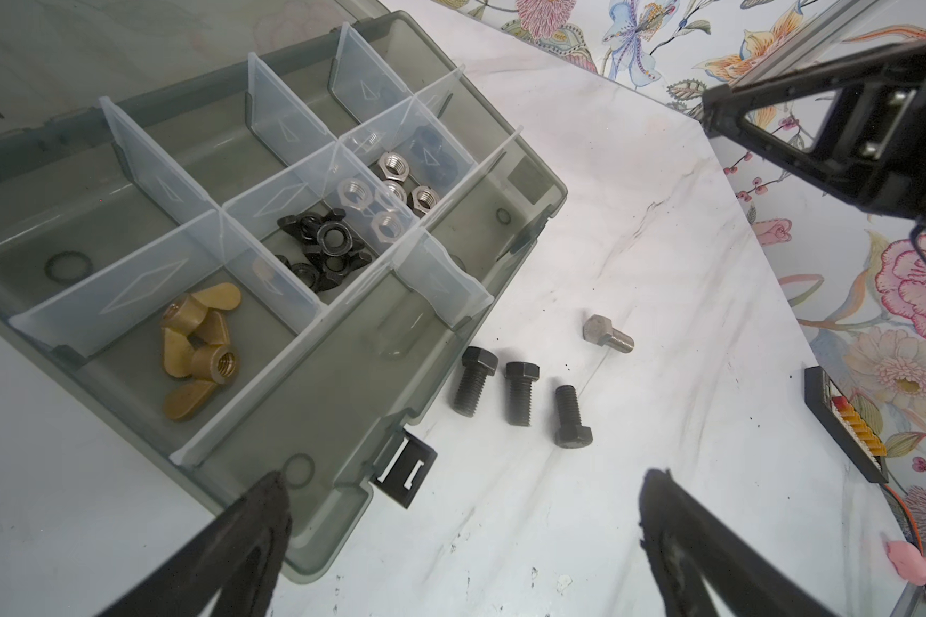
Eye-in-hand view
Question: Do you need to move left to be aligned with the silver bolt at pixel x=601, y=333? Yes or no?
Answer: No.

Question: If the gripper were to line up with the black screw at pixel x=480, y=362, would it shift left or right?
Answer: Right.

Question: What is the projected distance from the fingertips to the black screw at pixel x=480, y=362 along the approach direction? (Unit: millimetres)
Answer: 130 millimetres.

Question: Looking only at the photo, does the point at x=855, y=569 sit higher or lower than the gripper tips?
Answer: Lower.

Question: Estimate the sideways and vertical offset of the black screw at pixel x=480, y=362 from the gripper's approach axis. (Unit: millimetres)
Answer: 11 millimetres to the right and 59 millimetres down.

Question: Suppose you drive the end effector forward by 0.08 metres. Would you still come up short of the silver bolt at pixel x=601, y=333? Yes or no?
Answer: Yes.

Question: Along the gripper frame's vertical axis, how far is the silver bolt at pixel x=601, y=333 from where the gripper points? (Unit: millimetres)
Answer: 86 millimetres down.

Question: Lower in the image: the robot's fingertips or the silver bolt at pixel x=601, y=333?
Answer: The robot's fingertips.

